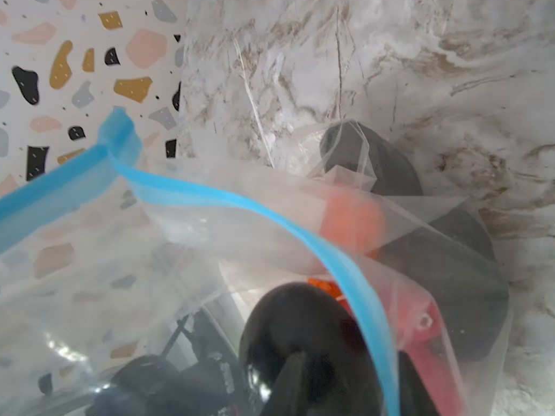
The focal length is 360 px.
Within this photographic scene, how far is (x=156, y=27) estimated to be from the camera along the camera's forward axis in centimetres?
59.5

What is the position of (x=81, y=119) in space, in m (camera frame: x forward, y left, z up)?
(0.610, 0.289, 0.131)

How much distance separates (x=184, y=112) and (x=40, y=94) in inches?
7.42

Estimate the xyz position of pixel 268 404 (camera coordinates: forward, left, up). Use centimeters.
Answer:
(8.0, 0.1, -3.7)

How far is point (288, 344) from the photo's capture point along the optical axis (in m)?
0.107

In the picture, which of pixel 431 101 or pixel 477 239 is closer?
pixel 477 239

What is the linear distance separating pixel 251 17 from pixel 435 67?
0.250 m

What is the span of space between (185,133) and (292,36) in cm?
29.0

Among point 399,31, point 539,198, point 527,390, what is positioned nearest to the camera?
point 539,198

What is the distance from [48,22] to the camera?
0.536 metres

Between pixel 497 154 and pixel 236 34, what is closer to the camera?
pixel 497 154

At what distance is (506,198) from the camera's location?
0.198m

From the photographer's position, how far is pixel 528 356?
0.202m

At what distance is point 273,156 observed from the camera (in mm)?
399

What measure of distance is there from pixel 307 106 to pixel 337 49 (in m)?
0.061

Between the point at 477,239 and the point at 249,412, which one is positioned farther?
the point at 249,412

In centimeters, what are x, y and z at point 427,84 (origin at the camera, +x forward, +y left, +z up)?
(23.1, -10.5, 8.1)

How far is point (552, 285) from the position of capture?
185 mm

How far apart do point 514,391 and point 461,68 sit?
0.193 metres

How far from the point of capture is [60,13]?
0.537m

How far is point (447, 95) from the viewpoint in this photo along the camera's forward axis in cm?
22.0

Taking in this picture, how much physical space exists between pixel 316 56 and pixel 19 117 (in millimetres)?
462

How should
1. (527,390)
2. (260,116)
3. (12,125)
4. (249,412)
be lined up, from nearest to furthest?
(527,390) < (249,412) < (260,116) < (12,125)
